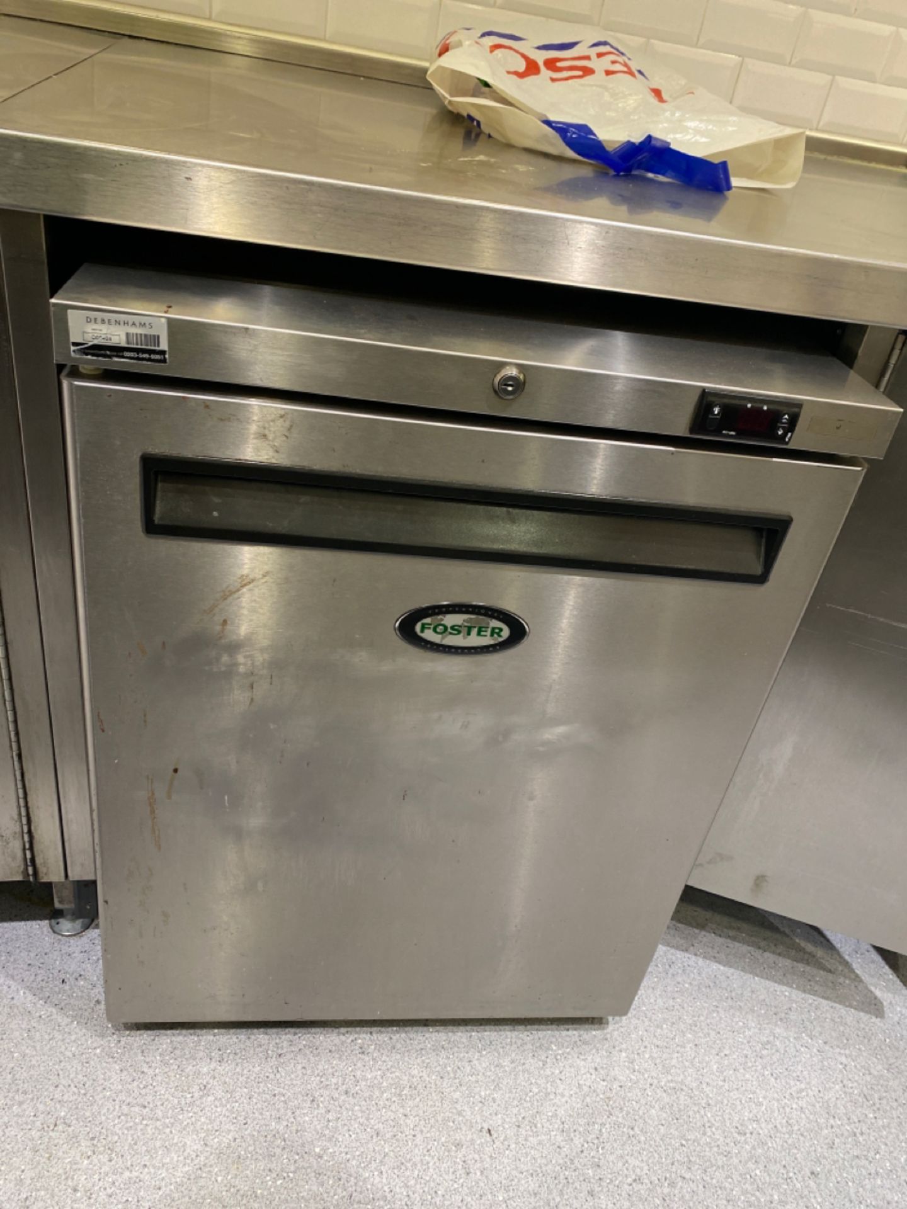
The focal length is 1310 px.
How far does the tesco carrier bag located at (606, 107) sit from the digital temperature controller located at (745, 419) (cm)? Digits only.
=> 40.2
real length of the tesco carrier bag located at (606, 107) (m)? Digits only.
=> 0.393
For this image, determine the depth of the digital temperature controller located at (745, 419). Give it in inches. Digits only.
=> 45.5
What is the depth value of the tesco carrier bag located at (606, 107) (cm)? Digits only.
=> 134.0
